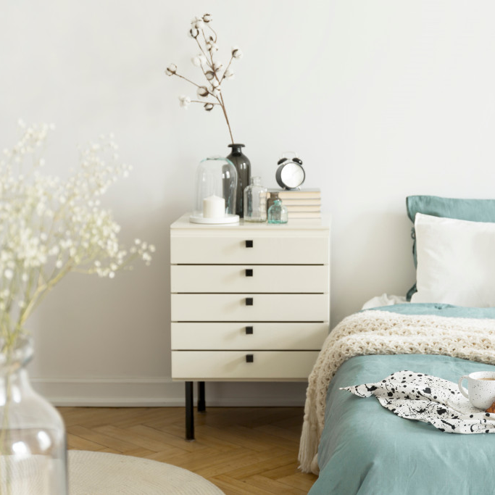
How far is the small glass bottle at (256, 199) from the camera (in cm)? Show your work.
Edges: (255, 176), (255, 222)
Real size ≈ 18.6 cm
Apparent size = 222 − 176 = 46 px
Focal length ≈ 680 px
Depth = focal length × real size ÷ apparent size = 680 × 18.6 ÷ 46 = 275.0 cm
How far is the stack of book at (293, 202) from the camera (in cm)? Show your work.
Edges: (267, 202), (321, 202)
Real size ≈ 22.1 cm
Apparent size = 321 − 267 = 54 px
Depth = focal length × real size ÷ apparent size = 680 × 22.1 ÷ 54 = 278.3 cm
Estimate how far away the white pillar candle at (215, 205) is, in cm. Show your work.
Edges: (214, 195), (214, 218)
Real size ≈ 9.1 cm
Apparent size = 218 − 195 = 23 px
Depth = focal length × real size ÷ apparent size = 680 × 9.1 ÷ 23 = 269.0 cm
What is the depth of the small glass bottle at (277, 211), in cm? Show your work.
Edges: (277, 198), (277, 223)
Real size ≈ 9.9 cm
Apparent size = 223 − 198 = 25 px
Depth = focal length × real size ÷ apparent size = 680 × 9.9 ÷ 25 = 269.3 cm
